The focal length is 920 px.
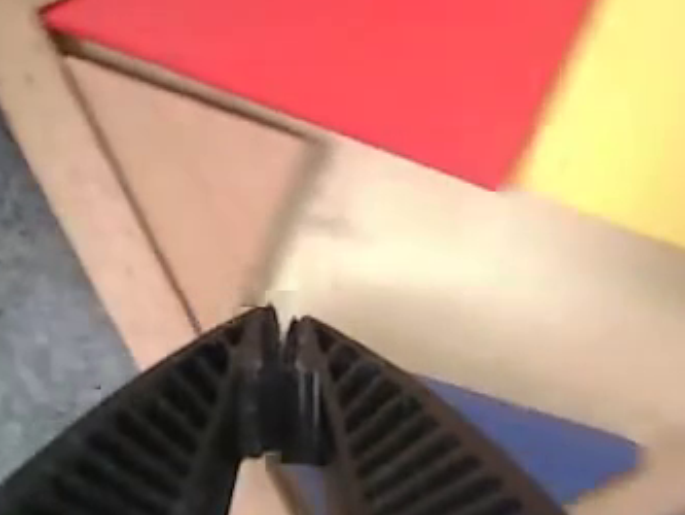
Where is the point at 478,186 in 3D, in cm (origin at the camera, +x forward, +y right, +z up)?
(13.2, 1.9, 1.0)

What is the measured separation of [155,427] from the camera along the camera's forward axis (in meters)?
0.107

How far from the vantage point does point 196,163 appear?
0.133m

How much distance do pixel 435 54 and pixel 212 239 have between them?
4.2 cm

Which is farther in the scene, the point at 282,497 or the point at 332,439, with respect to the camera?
the point at 282,497

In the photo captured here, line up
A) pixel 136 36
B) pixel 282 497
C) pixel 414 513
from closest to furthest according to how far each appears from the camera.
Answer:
pixel 414 513, pixel 136 36, pixel 282 497

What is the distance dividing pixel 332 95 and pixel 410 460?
0.166 feet

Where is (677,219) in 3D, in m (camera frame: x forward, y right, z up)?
(0.137, 0.050, 0.006)

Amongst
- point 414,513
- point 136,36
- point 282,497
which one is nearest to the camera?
point 414,513

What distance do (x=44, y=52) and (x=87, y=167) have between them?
0.053 ft

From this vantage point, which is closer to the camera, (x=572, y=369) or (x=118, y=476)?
(x=118, y=476)

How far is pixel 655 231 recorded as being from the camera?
13.7 centimetres

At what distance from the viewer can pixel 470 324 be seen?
0.478ft

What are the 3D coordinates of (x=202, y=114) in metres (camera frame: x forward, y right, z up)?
(0.130, -0.020, 0.020)

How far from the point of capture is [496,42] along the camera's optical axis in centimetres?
12.6

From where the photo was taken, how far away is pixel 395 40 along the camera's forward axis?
4.90 inches

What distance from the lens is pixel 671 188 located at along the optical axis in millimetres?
135

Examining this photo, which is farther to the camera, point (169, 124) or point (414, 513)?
point (169, 124)

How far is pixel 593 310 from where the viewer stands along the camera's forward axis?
14.7cm

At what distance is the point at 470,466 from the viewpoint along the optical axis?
0.102 meters

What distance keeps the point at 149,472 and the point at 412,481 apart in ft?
0.090

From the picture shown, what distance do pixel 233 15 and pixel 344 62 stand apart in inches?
0.64

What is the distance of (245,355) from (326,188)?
0.097 feet
